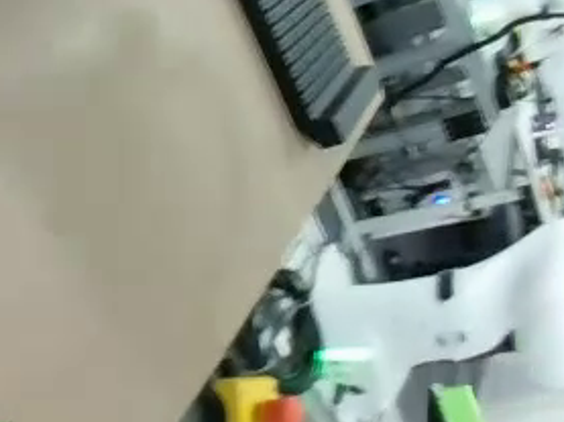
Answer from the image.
Q1. Give the depth of pixel 133,233 relative to the camera. No need to be exact. Reply in plain English.
A1. The z-distance from the camera to pixel 133,233 is 0.5 m.

Q2. Figure out whether pixel 546,54 or pixel 558,327 is nearer the camera. Reply in plain English.
A2. Measured from the camera, the closer of pixel 558,327 and pixel 546,54 is pixel 558,327.

Q3. From where the camera stands, is pixel 493,268 or pixel 446,76 closer? Reply in plain English.
A3. Between pixel 493,268 and pixel 446,76, the one closer to the camera is pixel 493,268.

Q4. How far into the scene is pixel 391,5, counting from the camera? No need to be exact. Reply in plain English.
A4. Pixel 391,5 is at a depth of 2.7 m.

Q5. Could you work out the distance between pixel 446,76 and pixel 546,54? No need to be exact. Reply in plain English.
A5. Straight-line distance, pixel 446,76 to pixel 546,54: 0.4 m.

